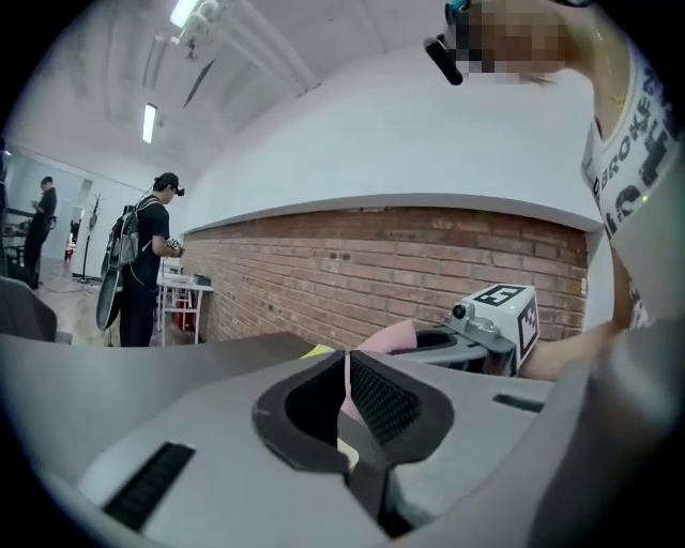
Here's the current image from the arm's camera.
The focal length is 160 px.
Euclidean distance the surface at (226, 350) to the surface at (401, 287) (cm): 72.4
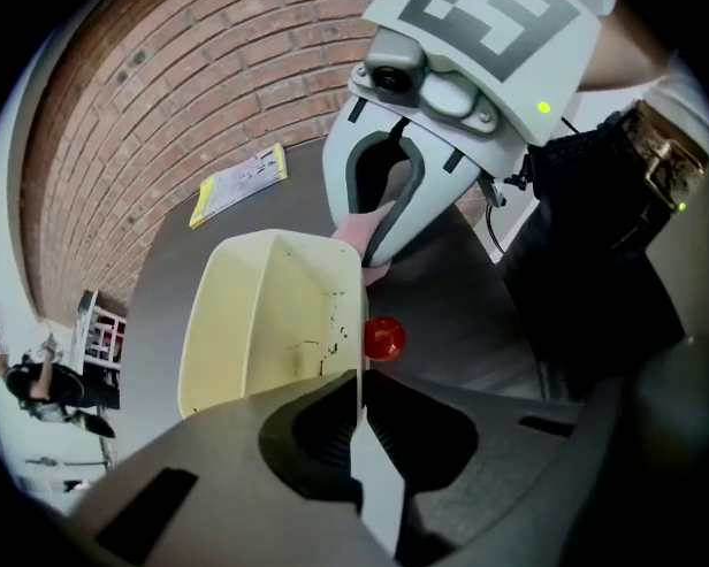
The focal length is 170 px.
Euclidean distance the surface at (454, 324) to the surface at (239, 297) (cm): 20.1
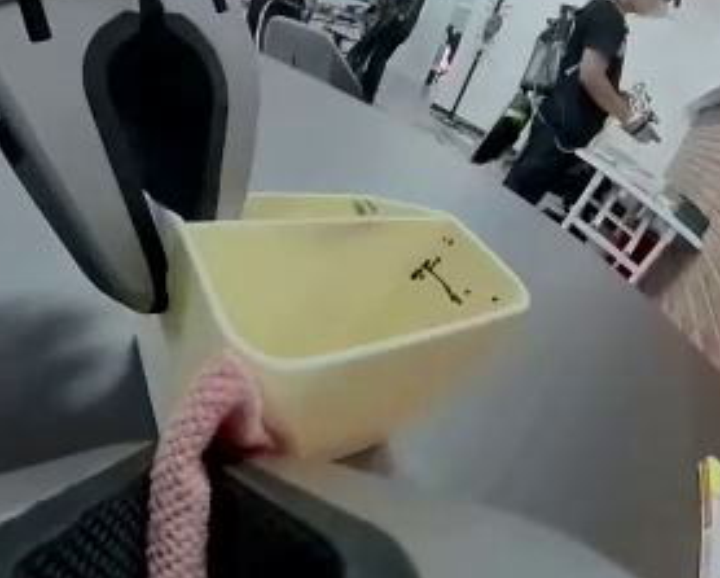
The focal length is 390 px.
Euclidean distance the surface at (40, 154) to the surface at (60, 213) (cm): 1.7
